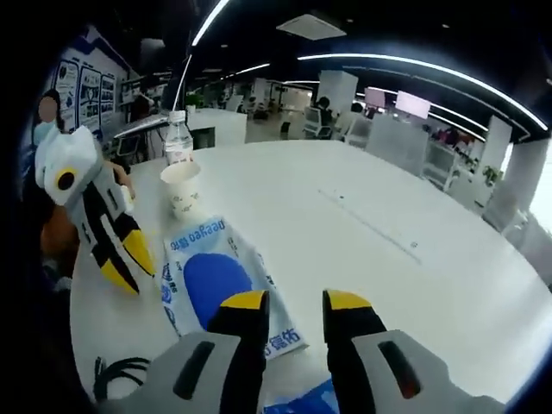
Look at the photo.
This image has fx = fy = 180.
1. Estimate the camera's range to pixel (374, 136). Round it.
Roughly 124 cm.
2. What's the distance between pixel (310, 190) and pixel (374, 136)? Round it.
Roughly 112 cm.
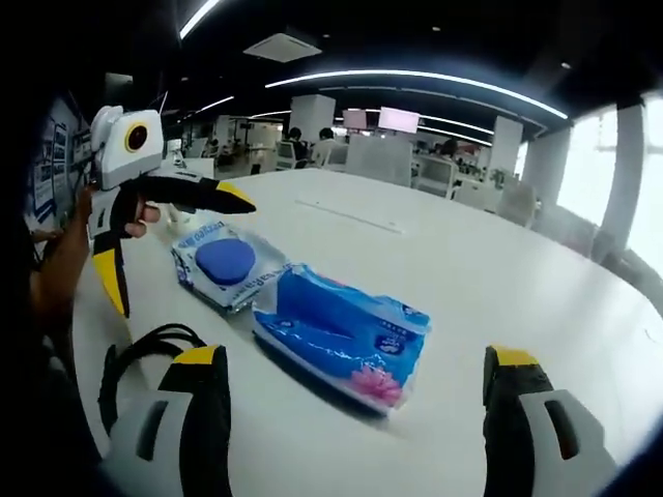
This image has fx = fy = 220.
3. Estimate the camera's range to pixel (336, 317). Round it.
Roughly 16 cm.
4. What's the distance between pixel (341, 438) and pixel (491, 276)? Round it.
Roughly 35 cm.
